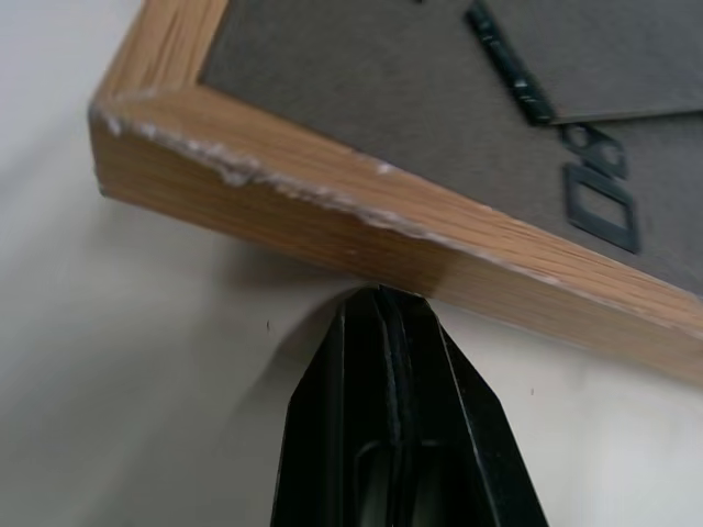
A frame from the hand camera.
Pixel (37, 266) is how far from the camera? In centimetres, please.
It's 8.3 cm away.
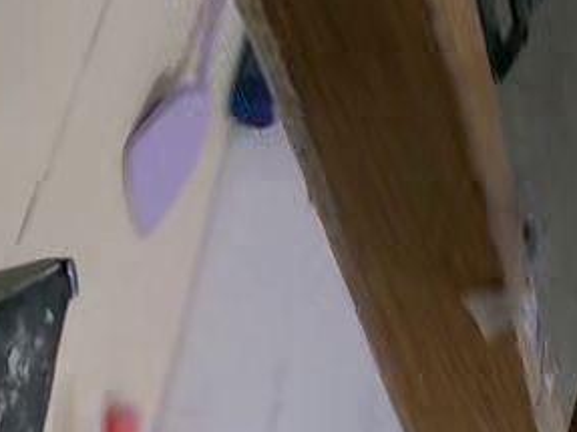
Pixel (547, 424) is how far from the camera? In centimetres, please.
It's 11.8 cm away.
